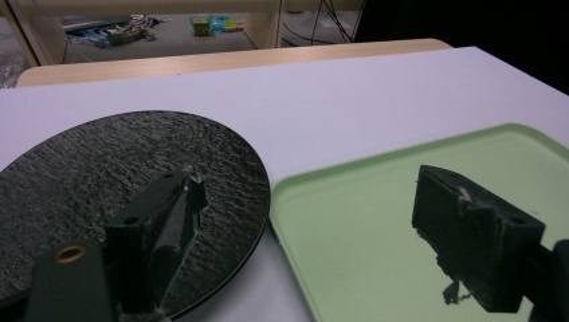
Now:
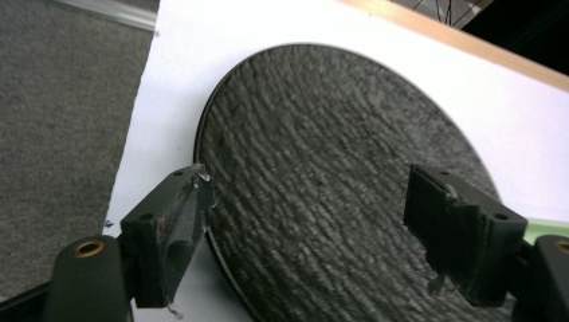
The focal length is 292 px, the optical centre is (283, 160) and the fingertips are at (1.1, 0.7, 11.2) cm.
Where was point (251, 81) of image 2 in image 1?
[29, 167]
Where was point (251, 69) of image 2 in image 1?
[29, 158]
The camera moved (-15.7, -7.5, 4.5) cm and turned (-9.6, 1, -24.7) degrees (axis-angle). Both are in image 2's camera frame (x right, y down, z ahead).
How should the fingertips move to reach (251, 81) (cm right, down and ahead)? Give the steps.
Same point in image 1: (29, 167)
Lens distortion: small
Without the rotation = (29, 167) rotated by (9.6, -1, 24.7) degrees = (41, 4)
Parallax in x = 41 − 251 = -210 px
Pixels from centre = 41 − 283 = -242 px
Depth = (focal length × move right − pixels from centre × move ahead) ÷ parallax = (292 × (-15.7) − (-242) × 4.5) ÷ (-210) = (-4584.4 − (-1089)) ÷ (-210) = -3495.4 ÷ (-210) = 16.6 cm
Right of the camera = (x − centre x) × depth ÷ focal length = (251 − 283) × 16.6 ÷ 292 = -1.8 cm
Down from the camera = (y − centre y) × depth ÷ focal length = (81 − 160) × 16.6 ÷ 292 = -4.5 cm
From the fingertips = (right, down, depth) − fingertips = (-1.8, -4.5, 16.6) − (1.1, 0.7, 11.2) = (-2.9, -5.2, 5.4) cm
Would the fingertips close on that exact spot? no
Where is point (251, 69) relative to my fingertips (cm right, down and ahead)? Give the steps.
Same point in image 1: (29, 158)
Lens distortion: small
Without the rotation = (29, 158) rotated by (9.6, -1, 24.7) degrees = (44, -5)
Parallax in x = 44 − 251 = -207 px
Pixels from centre = 44 − 283 = -239 px
Depth = (focal length × move right − pixels from centre × move ahead) ÷ parallax = (292 × (-15.7) − (-239) × 4.5) ÷ (-207) = (-4584.4 − (-1075.5)) ÷ (-207) = -3508.9 ÷ (-207) = 17.0 cm
Right of the camera = (x − centre x) × depth ÷ focal length = (251 − 283) × 17.0 ÷ 292 = -1.9 cm
Down from the camera = (y − centre y) × depth ÷ focal length = (69 − 160) × 17.0 ÷ 292 = -5.3 cm
From the fingertips = (right, down, depth) − fingertips = (-1.9, -5.3, 17.0) − (1.1, 0.7, 11.2) = (-3.0, -6.0, 5.8) cm
Would the fingertips close on that exact spot? no
